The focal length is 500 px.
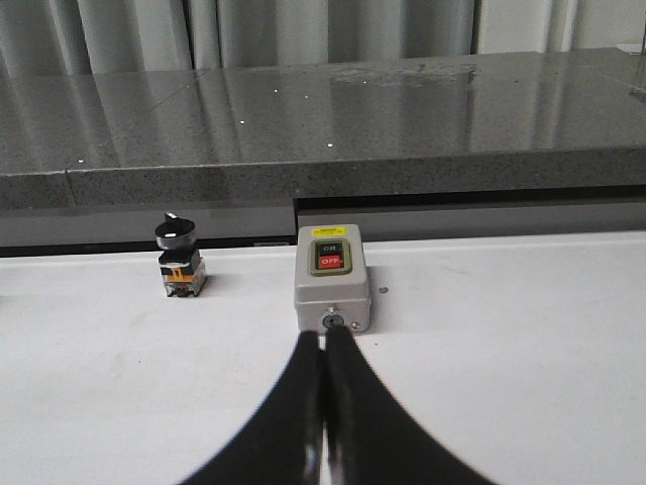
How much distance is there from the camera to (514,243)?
1.685ft

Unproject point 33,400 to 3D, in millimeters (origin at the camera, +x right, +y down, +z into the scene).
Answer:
(-202, 120, 354)

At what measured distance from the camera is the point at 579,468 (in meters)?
0.28

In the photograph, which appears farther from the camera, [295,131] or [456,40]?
[456,40]

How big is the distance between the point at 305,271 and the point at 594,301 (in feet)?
0.80

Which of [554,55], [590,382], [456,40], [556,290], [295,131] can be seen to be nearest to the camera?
[590,382]

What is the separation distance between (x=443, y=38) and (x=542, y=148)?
0.66m

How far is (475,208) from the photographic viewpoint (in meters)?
0.52

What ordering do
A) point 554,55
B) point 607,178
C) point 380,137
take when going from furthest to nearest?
point 554,55 > point 380,137 > point 607,178

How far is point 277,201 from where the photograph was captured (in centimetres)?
51.8

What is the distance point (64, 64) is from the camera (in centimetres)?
108.2

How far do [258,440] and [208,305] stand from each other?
38.9 cm

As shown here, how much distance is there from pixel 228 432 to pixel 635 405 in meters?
0.26

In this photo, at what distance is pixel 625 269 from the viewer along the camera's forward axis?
0.46 metres

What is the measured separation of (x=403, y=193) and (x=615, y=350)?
223 millimetres

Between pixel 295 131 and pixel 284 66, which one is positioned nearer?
pixel 295 131

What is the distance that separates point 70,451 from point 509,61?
0.92 m

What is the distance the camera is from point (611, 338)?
377mm

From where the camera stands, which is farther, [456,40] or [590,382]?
[456,40]

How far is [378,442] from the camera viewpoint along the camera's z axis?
2.74 inches

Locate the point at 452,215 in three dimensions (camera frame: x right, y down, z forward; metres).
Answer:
(0.139, -0.016, 0.522)

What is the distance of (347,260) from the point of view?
0.40 metres

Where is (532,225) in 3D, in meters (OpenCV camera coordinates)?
(0.223, -0.005, 0.525)
